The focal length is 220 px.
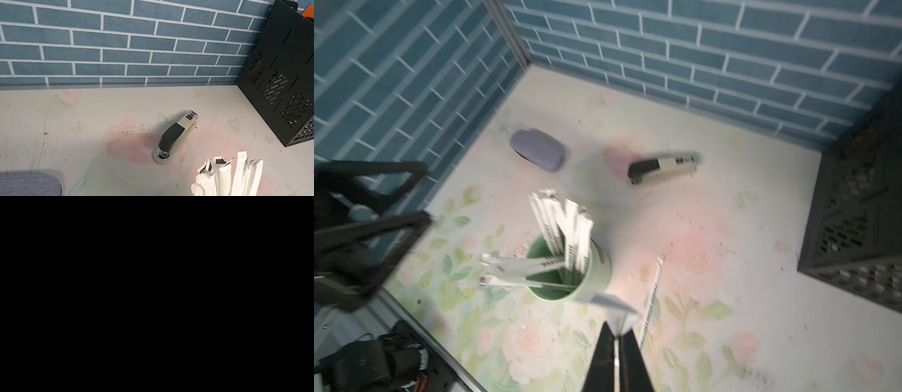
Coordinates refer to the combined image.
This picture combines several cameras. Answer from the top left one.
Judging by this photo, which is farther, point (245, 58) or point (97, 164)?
point (245, 58)

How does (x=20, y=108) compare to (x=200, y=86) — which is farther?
(x=200, y=86)

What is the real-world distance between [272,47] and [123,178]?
18.26 inches

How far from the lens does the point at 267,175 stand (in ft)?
1.546

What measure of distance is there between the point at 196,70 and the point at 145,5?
0.799ft

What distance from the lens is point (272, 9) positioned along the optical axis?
0.514 metres

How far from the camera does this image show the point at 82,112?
509 mm

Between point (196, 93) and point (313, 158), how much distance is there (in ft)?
1.199

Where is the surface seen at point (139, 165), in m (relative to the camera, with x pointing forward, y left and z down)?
(0.440, 0.031, 0.125)

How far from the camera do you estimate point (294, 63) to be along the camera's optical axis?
1.559ft

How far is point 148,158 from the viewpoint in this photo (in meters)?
0.454

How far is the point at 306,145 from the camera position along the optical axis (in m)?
0.567

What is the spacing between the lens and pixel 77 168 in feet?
1.376

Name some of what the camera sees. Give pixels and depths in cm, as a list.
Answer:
- black perforated file holder (306,74): 45.0 cm
- stapler (175,136): 42.9 cm

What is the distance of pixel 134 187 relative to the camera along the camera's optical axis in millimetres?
409

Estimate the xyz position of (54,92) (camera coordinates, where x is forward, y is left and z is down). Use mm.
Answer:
(537, 228, -12)

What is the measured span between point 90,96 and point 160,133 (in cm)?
19.0

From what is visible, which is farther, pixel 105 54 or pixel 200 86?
pixel 200 86
